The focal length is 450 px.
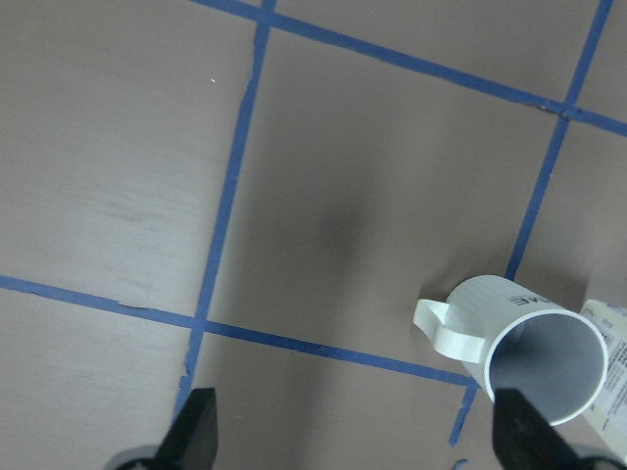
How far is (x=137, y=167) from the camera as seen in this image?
33.9cm

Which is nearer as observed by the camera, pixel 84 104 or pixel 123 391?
pixel 84 104

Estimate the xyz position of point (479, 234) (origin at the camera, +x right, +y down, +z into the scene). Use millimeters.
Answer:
(133, -2, 371)

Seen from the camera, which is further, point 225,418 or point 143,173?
point 225,418

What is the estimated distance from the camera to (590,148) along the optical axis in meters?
0.36

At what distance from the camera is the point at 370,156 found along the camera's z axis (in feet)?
1.16

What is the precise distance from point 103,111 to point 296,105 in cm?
14.0

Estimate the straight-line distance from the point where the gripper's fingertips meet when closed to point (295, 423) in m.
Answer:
0.25

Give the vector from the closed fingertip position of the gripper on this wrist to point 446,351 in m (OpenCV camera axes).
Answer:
(0.074, 0.018, 0.140)

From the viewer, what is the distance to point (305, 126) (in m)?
0.34

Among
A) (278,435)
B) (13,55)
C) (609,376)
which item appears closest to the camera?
(13,55)

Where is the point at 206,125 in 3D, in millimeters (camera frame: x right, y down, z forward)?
(-82, -83, 338)

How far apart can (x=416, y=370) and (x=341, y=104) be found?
0.753ft

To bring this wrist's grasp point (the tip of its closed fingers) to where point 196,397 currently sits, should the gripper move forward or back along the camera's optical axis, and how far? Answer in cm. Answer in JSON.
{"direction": "back", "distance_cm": 2.3}

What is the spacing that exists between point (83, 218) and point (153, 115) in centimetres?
9.5

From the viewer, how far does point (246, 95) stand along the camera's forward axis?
1.103 ft

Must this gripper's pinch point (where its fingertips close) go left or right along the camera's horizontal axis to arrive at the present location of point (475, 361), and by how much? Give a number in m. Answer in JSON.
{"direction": "right", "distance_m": 0.092}

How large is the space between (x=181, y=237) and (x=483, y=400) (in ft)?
0.96

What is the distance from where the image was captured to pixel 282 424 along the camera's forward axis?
1.272ft

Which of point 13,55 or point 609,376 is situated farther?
point 609,376

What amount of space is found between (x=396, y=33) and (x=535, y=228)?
192 mm

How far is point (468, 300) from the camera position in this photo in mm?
345

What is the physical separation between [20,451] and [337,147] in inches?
14.18

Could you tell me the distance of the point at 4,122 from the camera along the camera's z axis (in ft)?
1.07

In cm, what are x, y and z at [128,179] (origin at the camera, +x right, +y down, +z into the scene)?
(-14.0, -4.3, 34.0)

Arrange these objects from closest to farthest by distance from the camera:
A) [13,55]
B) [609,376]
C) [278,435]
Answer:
[13,55] < [609,376] < [278,435]

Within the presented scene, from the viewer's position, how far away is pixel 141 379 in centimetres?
37.0
